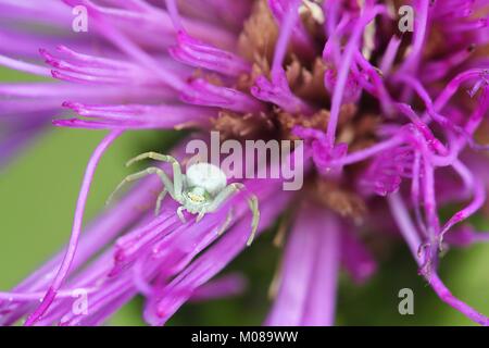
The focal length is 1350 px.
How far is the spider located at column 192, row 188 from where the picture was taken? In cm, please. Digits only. 12.5
